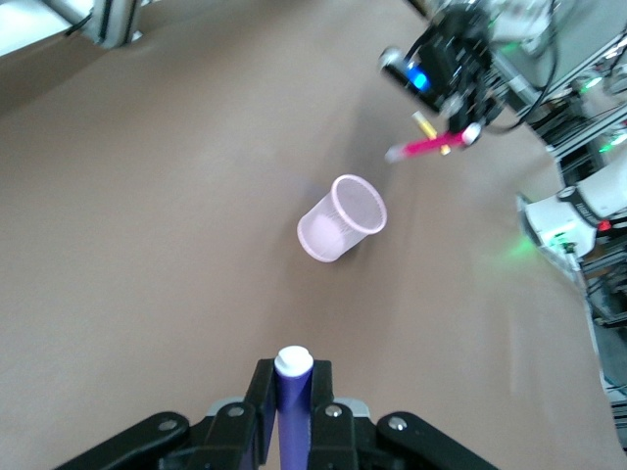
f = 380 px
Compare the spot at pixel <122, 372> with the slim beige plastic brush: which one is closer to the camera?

No slim beige plastic brush visible.

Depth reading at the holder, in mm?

491

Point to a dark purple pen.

<291, 411>

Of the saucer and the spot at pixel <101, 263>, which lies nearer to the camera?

Not in frame.

